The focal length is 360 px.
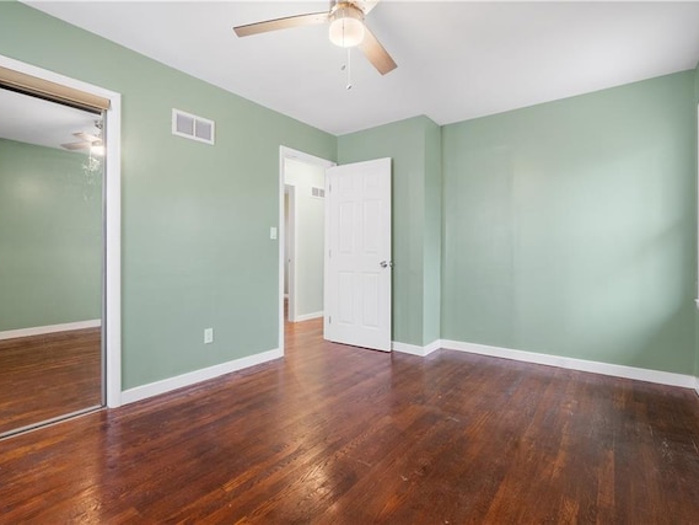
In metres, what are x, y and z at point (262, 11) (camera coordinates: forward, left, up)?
(2.25, 0.55, 1.58)

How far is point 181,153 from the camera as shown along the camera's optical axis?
2979 mm

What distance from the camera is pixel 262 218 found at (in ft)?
12.1

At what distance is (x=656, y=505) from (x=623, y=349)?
79.8 inches

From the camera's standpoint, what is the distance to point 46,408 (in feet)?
7.94

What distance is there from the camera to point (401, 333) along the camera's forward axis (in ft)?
13.8

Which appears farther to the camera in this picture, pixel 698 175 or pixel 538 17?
pixel 698 175

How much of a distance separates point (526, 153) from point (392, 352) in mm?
2589

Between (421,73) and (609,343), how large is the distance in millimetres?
2979

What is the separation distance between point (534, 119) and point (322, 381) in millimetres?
3369

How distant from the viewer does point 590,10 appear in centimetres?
230

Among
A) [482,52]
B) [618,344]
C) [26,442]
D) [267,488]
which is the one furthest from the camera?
[618,344]

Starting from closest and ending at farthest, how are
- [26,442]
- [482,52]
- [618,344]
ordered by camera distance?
[26,442] < [482,52] < [618,344]

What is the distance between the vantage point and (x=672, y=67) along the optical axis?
3.03 metres

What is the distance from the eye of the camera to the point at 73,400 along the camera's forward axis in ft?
8.32

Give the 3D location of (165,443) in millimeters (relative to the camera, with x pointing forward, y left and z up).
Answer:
(2111, 1101, -1076)

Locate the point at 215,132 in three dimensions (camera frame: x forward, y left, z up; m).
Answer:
(3.25, 1.23, 1.19)

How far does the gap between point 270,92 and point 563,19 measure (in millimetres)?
2362

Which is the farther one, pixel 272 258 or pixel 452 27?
pixel 272 258

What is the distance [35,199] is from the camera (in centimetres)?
240

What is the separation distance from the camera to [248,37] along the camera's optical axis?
8.29ft

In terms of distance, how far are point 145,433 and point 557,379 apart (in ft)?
11.0

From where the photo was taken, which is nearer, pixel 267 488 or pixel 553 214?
pixel 267 488
